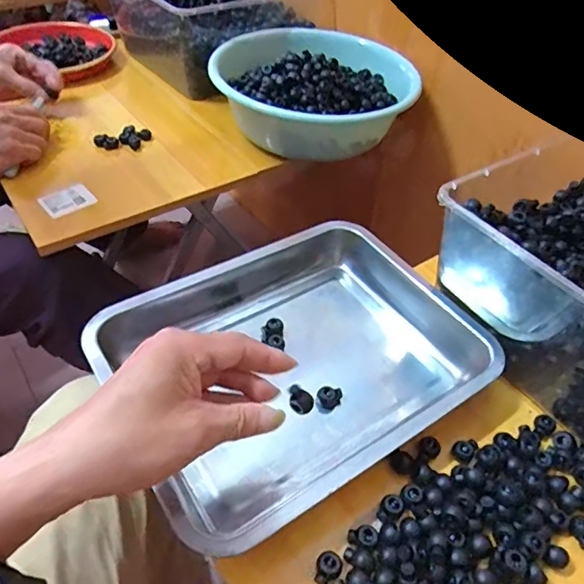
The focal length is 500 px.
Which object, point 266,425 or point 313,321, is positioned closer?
point 266,425

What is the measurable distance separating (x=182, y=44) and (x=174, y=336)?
0.656m

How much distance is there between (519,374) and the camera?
463 millimetres

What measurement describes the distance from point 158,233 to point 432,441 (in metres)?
1.034

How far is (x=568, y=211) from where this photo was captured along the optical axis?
55.4 centimetres

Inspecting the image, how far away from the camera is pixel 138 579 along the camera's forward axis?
0.408 meters

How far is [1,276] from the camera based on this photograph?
601 mm

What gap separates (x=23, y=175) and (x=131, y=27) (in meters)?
0.490

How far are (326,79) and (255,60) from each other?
133mm

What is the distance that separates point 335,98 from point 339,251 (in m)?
0.281

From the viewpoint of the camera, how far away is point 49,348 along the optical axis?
67.3 cm

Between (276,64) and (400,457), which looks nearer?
(400,457)

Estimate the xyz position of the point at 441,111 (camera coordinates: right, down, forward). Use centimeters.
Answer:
(23.4, -28.4, 79.1)

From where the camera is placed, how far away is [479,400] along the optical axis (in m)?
0.476

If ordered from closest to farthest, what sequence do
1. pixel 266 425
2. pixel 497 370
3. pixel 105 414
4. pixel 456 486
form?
pixel 105 414 < pixel 266 425 < pixel 456 486 < pixel 497 370

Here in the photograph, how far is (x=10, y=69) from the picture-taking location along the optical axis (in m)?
0.745

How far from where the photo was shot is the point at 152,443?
259 millimetres

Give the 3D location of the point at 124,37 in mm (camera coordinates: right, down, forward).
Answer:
(-323, -492, 975)

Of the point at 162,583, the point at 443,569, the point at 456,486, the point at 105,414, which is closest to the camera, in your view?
the point at 105,414

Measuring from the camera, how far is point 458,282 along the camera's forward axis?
480 mm

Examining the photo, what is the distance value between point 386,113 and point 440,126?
15.0 cm

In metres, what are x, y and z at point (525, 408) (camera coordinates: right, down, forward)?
(0.214, 0.106, 0.462)
